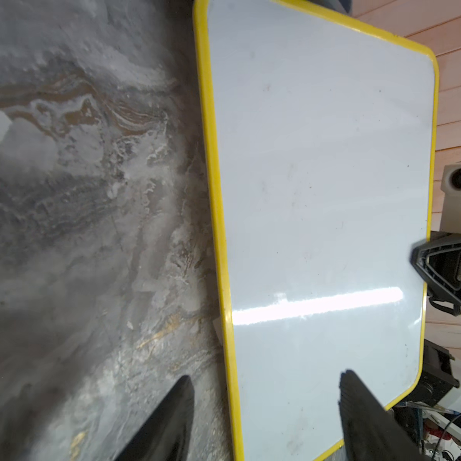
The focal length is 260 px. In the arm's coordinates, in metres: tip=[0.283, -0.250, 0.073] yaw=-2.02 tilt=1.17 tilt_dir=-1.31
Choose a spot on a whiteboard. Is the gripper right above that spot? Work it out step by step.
Whiteboard: pixel (316, 199)
Where the gripper would land: (159, 360)
Offset right in the picture ≈ 0.053 m
Offset up in the picture ≈ 0.079 m
Picture right, in the arm's axes = (cos(yaw), sin(yaw)) = (cos(-2.02), sin(-2.02)) = (-0.434, -0.901)
Picture up, in the arm's axes = (-sin(yaw), cos(yaw)) = (0.901, -0.434)
Move = offset right × picture right + offset up × picture up = 0.053 × (-0.434, -0.901) + 0.079 × (0.901, -0.434) = (0.048, -0.082) m
Goal = tip + move = (0.283, -0.250) + (0.048, -0.082) = (0.331, -0.332) m
Length of the move = √(0.048² + (-0.082)²) = 0.095 m
Lined up (within 0.02 m)? 0.095 ≥ 0.02, so no
